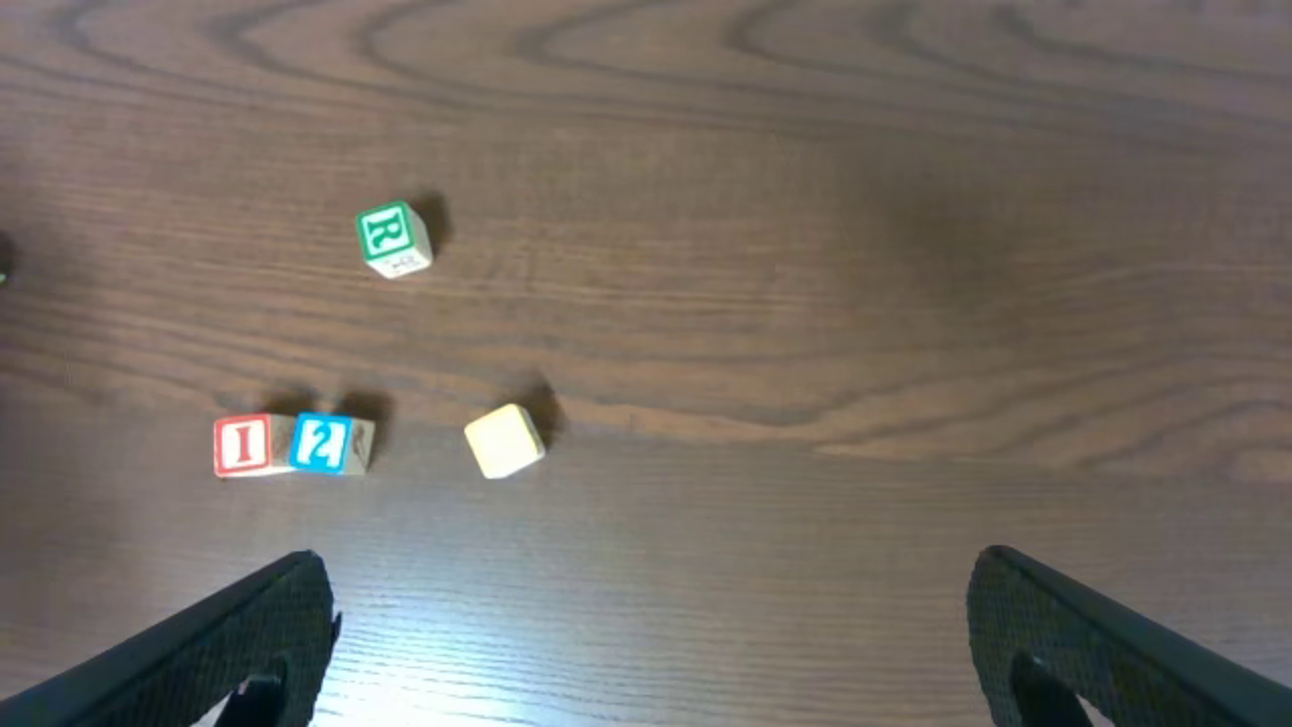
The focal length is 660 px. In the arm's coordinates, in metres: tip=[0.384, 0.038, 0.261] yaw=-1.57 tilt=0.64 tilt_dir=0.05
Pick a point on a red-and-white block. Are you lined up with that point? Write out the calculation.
Red-and-white block: pixel (253, 435)
Spot straight below the gripper: (658, 528)
Gap right in the picture ≈ -0.215 m
Gap up in the picture ≈ 0.047 m
Picture right, in the arm's axes = (cos(yaw), sin(yaw)) = (cos(-1.57), sin(-1.57)) = (0.001, -1.000)
Picture up, in the arm's axes = (-sin(yaw), cos(yaw)) = (1.000, 0.001)
Move = gap right × picture right + gap up × picture up = -0.215 × (0.001, -1.000) + 0.047 × (1.000, 0.001) = (0.047, 0.215) m
Target = tip + move = (0.384, 0.038) + (0.047, 0.215) = (0.431, 0.253) m
Length of the move = √(0.047² + 0.215²) = 0.220 m
Lined up (within 0.02 m)? 0.220 ≥ 0.02, so no
